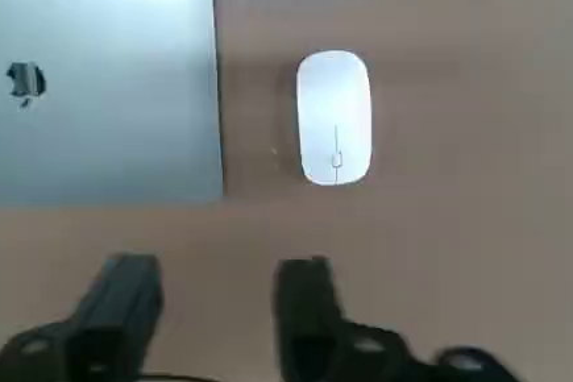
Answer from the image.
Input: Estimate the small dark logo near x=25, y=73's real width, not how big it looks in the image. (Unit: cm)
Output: 2.8 cm or so.
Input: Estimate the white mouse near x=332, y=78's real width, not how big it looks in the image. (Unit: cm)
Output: 5.8 cm or so.
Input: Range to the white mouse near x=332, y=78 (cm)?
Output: I'd estimate 40.2 cm.
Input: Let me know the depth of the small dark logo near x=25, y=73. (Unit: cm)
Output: 40.7 cm or so.
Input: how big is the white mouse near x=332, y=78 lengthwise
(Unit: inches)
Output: It comes to about 4.3 in.
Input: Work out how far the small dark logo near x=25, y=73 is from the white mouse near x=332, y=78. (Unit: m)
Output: Straight line: 0.245 m.
